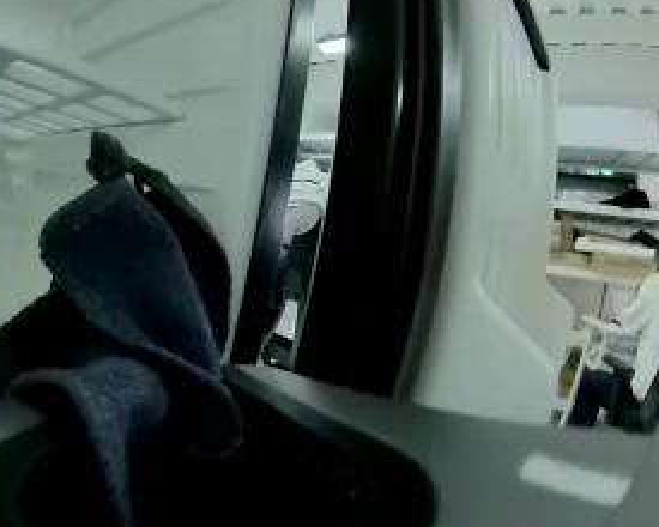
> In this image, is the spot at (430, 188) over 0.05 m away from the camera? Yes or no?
yes
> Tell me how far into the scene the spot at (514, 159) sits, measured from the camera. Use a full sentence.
Along the camera's viewing axis, the spot at (514, 159) is 0.133 m out.
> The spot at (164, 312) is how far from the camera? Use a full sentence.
The spot at (164, 312) has a depth from the camera of 0.093 m.
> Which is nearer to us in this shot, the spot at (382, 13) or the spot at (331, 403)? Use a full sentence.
Of the spot at (382, 13) and the spot at (331, 403), the camera is closer to the spot at (331, 403).
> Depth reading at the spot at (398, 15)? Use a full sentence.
Seen from the camera, the spot at (398, 15) lies at a depth of 0.112 m.
